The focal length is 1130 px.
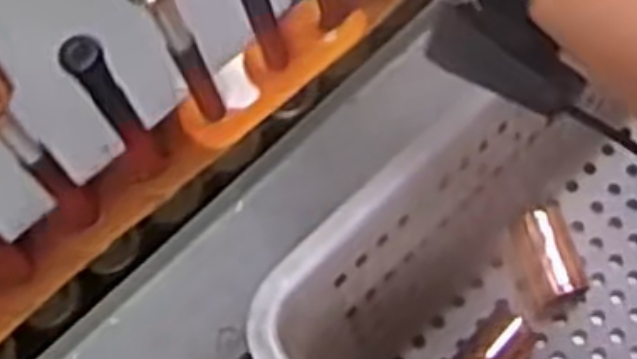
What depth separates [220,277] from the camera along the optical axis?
2.459 ft

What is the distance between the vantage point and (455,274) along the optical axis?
88.1 centimetres

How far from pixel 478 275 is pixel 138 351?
28.9 cm

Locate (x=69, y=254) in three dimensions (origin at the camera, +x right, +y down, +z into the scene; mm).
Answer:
(-157, 47, 745)

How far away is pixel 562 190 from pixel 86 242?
1.251 ft

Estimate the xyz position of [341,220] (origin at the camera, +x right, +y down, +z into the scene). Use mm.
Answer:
(13, 22, 621)

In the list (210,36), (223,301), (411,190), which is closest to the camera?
(411,190)

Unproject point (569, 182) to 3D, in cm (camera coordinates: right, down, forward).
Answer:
(20.3, 0.2, 90.7)

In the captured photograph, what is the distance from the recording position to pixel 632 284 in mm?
880

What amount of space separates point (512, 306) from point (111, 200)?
0.33m

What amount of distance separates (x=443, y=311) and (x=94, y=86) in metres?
0.36

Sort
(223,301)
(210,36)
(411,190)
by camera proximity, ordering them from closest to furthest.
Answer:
(411,190)
(223,301)
(210,36)

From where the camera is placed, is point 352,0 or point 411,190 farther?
point 352,0

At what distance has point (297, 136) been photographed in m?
0.78

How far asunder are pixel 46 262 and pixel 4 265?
0.097 ft

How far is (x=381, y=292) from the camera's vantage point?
28.99 inches

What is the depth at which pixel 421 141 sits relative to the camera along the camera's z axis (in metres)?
0.65

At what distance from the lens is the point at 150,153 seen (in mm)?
740

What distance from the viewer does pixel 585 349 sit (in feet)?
2.82

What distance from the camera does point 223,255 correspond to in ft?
2.49

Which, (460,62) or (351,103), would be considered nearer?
(460,62)

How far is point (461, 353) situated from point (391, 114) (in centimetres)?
21.7

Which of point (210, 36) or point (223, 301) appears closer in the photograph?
point (223, 301)
